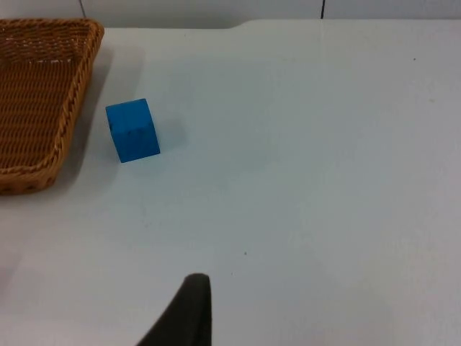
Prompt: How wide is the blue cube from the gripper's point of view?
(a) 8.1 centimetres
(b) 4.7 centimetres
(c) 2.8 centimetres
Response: b

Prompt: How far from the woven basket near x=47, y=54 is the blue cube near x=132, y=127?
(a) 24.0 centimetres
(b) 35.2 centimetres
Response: a

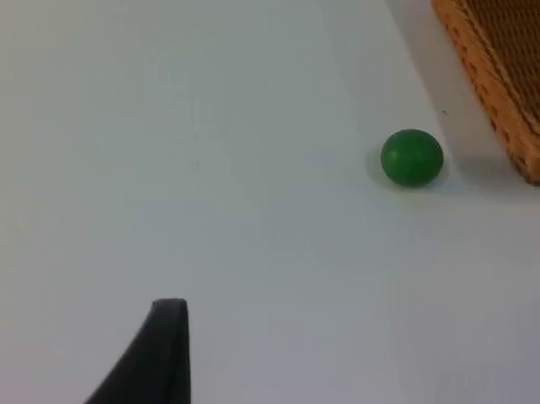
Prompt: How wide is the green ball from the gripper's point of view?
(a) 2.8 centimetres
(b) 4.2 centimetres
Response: b

